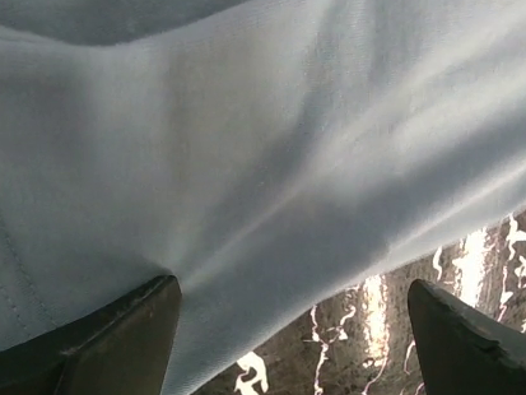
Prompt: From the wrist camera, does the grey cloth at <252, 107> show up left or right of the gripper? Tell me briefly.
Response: Aligning the TCP with the grey cloth at <252, 107> requires a shift to the left.

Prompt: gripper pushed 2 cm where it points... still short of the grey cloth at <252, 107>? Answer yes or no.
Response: Yes

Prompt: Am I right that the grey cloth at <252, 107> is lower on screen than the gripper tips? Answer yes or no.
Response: No.

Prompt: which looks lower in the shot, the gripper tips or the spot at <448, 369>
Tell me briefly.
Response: The spot at <448, 369> is lower in the shot.

